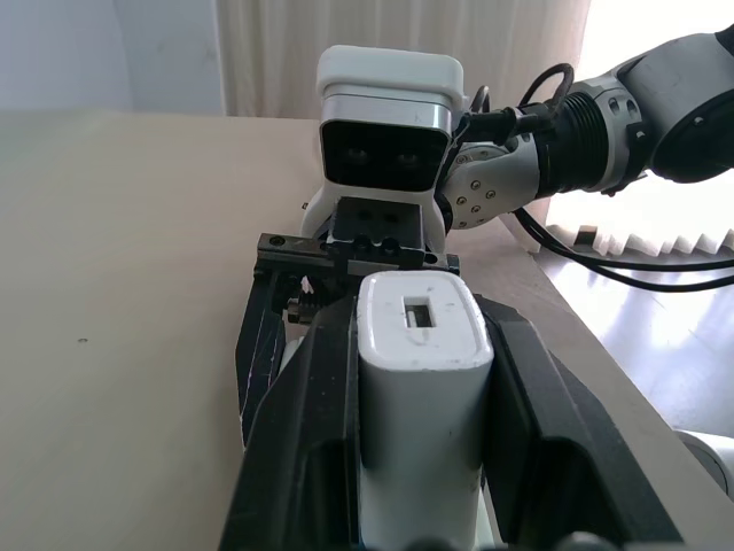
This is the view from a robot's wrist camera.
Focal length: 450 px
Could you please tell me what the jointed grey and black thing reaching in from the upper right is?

A robot arm

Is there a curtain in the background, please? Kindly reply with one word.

Yes

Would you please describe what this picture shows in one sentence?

A white charger with a USB port is held between black gripper fingers above a pale tabletop, with another robot arm and a curtain behind it.

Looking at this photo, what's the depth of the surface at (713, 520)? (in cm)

14.2 cm

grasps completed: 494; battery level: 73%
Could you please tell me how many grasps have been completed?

494 grasps have been completed.

